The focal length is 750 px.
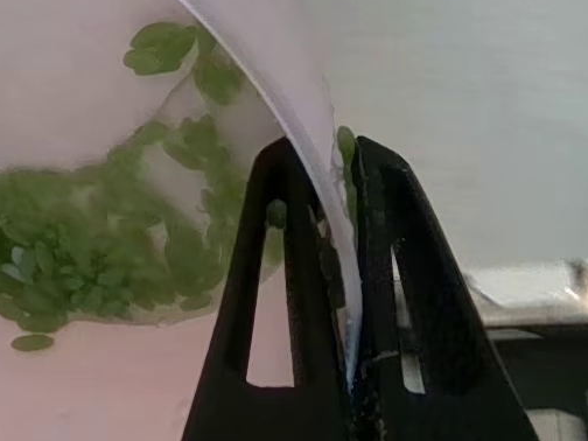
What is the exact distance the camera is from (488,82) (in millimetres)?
369

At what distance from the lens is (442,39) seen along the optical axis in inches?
14.23

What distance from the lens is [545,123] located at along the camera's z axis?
37.5 cm

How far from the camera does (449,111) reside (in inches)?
15.02

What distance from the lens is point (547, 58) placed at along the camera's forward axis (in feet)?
1.170

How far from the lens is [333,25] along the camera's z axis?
36.7cm

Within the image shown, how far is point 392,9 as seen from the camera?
1.177 ft

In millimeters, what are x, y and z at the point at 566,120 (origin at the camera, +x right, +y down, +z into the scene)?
(131, -49, 372)

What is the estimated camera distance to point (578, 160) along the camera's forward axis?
15.08 inches

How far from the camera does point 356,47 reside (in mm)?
372
